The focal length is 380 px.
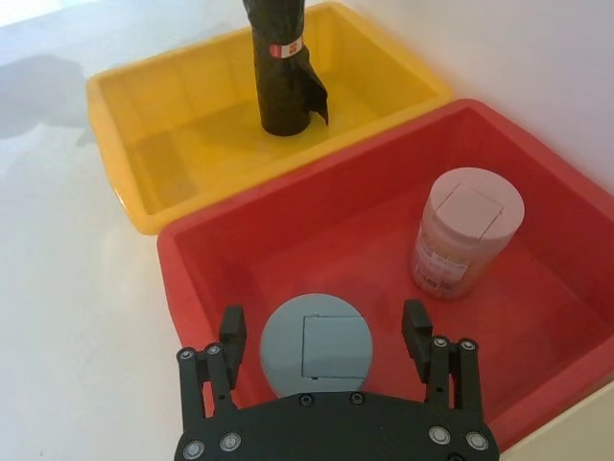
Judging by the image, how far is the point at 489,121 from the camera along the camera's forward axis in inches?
9.98

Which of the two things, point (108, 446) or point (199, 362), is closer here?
point (199, 362)

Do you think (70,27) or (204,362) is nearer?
(204,362)

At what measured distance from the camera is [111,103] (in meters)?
0.309

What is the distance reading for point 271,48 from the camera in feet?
0.902

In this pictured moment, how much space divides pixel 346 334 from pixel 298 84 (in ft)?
0.716

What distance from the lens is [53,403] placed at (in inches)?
9.34

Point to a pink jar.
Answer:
[467, 231]

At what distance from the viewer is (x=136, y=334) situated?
25.5cm

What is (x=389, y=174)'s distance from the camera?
273 mm

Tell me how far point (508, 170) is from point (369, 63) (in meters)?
0.155

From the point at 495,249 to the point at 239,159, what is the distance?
22.4cm

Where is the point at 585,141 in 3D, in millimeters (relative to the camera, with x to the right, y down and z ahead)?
(170, -55, 229)

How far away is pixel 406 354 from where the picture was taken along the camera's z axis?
0.237m

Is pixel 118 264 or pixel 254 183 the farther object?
pixel 118 264

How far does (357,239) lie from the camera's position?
0.281 m

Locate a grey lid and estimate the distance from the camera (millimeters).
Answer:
(317, 347), 159 millimeters

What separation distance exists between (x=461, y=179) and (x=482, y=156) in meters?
0.077

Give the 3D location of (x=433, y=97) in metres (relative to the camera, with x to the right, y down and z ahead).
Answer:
(0.092, -0.099, 0.279)
